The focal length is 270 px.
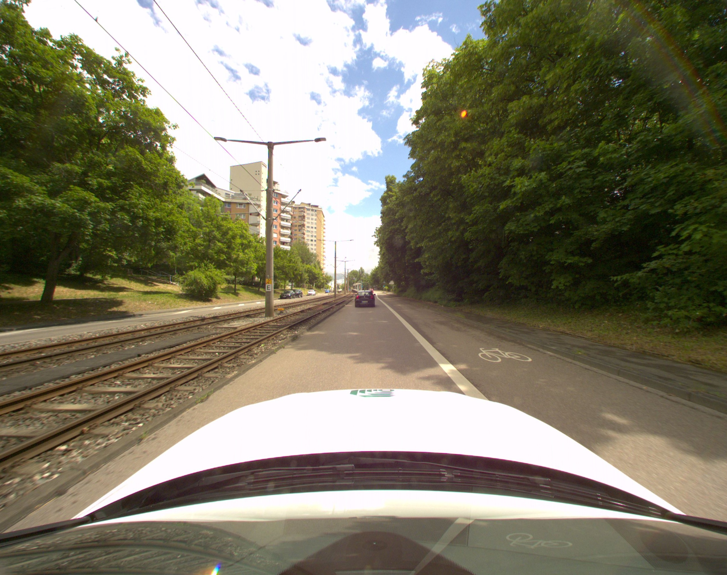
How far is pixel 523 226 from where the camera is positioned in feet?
31.0

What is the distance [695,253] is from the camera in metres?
6.39

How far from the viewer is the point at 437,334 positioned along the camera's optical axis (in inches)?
347

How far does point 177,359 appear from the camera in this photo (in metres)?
6.35

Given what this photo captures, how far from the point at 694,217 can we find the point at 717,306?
2.10m

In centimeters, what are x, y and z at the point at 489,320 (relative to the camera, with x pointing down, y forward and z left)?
(144, 1157, -512)

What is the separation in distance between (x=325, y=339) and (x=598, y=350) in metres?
6.71

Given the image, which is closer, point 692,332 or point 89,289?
point 692,332

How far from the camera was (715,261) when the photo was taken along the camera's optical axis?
18.8 ft

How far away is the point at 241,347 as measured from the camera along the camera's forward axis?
7.77 metres

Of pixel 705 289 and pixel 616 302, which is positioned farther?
pixel 616 302

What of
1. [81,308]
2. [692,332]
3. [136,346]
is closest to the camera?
[692,332]

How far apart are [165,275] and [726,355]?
5897cm

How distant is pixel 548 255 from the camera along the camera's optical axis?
9383 millimetres

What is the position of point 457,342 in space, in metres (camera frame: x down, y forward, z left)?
(1.54, 7.55, -2.47)

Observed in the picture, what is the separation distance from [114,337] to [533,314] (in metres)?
15.4

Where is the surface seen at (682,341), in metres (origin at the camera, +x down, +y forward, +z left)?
(1.12, 5.55, -6.40)

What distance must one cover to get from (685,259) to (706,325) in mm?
1480

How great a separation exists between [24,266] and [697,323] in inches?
1580

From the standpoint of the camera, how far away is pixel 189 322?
12.7 meters

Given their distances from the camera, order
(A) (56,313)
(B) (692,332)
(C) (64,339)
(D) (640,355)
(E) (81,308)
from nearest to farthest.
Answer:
(D) (640,355), (B) (692,332), (C) (64,339), (A) (56,313), (E) (81,308)

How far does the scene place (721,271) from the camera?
19.3 ft

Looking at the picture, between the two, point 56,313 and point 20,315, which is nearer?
point 20,315
